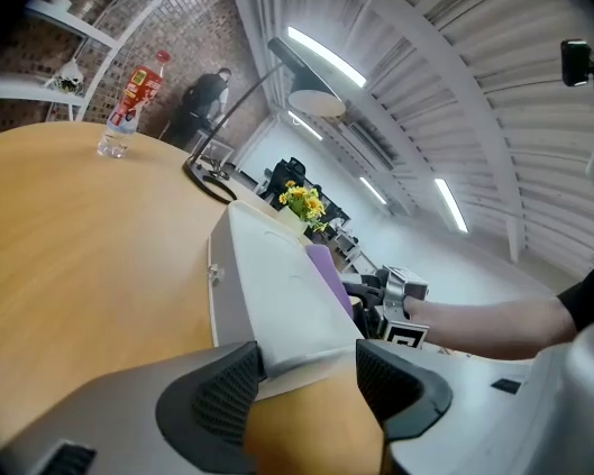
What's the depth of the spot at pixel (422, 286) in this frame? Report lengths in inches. about 9.0 inches
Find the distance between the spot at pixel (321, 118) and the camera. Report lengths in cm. about 394.0 centimeters
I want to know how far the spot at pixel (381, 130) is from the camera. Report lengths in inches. about 101.0 inches
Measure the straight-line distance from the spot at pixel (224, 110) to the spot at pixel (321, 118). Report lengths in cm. about 234.9 centimeters
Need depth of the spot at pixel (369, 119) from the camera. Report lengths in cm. about 252.9 centimeters
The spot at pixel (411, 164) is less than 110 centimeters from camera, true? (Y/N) N
